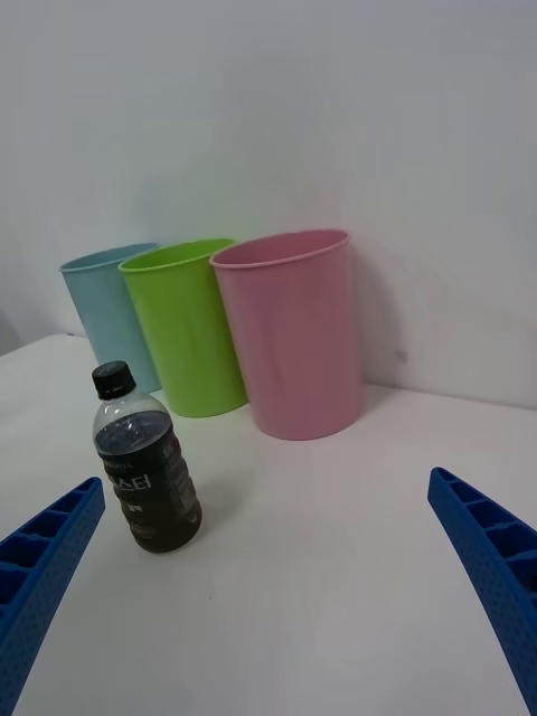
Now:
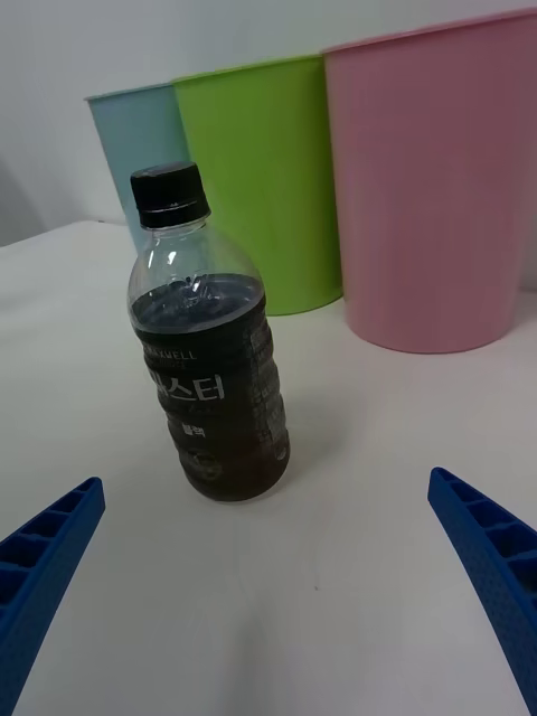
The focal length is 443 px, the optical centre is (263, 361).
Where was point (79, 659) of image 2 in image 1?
[68, 654]
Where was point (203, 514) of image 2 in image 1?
[145, 562]
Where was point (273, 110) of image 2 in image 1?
[187, 288]
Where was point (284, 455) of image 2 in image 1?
[196, 519]
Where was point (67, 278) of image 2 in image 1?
[44, 390]
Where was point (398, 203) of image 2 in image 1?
[264, 350]
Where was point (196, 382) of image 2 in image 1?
[133, 479]
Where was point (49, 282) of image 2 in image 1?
[29, 395]
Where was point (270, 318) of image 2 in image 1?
[200, 419]
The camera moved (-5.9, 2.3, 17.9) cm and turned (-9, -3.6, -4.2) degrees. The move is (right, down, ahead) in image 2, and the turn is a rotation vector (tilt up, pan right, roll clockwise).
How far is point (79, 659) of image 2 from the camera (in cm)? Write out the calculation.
Match in image 1: (68, 654)
Lens distortion: too large to triangulate
Depth: about 20.3 cm
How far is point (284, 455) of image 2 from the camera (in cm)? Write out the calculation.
Match in image 1: (196, 519)
Lens distortion: small
Without the rotation = (196, 519) rotated by (9, 3.6, 4.2) degrees = (218, 439)
Parallax in x = 218 - 284 = -66 px
Pixels from centre = 218 - 263 = -45 px
Depth = (focal length * move right - pixels from centre * move ahead) / parallax = (443 * (-5.9) - (-45) * 17.9) / (-66) = (-2613.7 - (-805.5)) / (-66) = -1808.2 / (-66) = 27.4 cm
